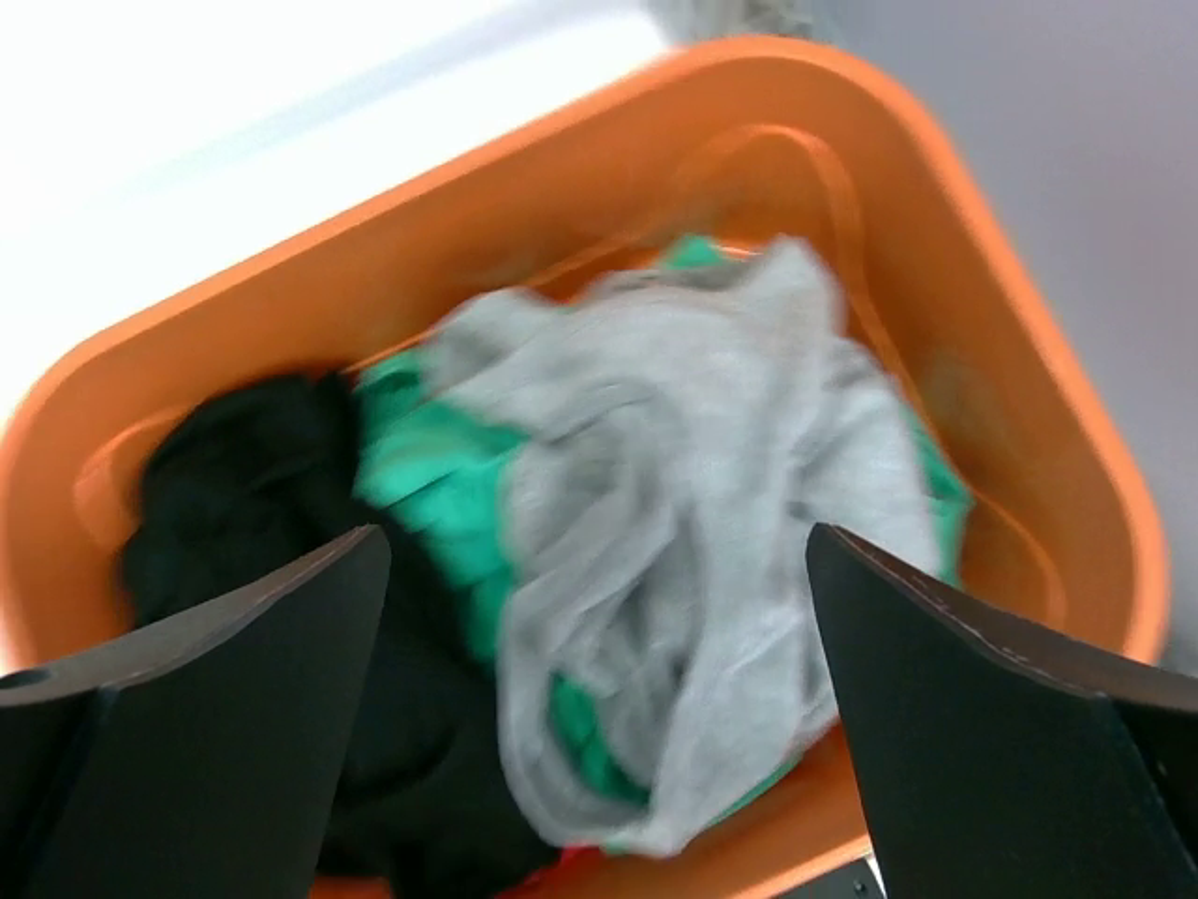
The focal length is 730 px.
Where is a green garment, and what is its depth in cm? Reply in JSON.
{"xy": [435, 463], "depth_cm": 29.1}
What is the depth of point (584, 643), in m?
0.246
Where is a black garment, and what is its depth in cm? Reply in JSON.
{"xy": [248, 487], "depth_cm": 29.3}
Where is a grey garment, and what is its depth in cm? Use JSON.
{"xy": [697, 411], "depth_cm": 24.5}
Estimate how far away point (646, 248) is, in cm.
38.1
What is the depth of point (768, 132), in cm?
30.7
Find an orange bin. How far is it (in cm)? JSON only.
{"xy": [751, 139], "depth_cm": 31.3}
